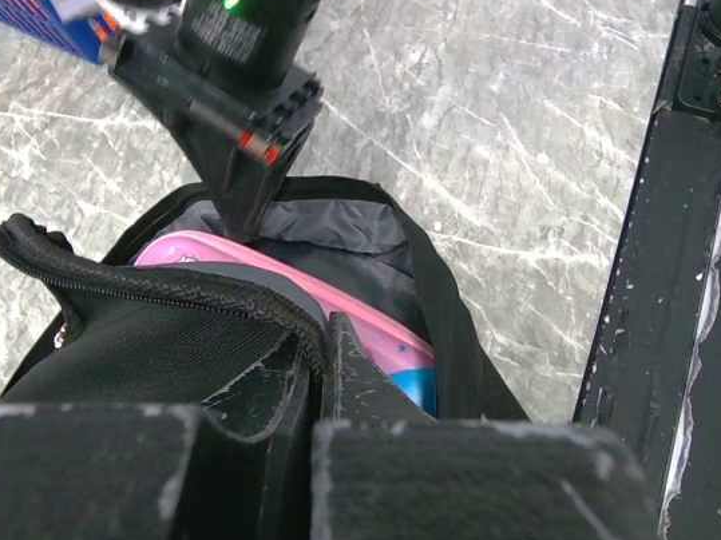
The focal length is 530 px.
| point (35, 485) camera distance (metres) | 0.03 |
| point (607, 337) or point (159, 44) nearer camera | point (159, 44) |
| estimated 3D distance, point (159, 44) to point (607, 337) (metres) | 0.34 |
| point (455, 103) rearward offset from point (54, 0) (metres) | 0.20 |
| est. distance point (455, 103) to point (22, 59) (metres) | 0.43 |
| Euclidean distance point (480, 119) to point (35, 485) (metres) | 0.46 |
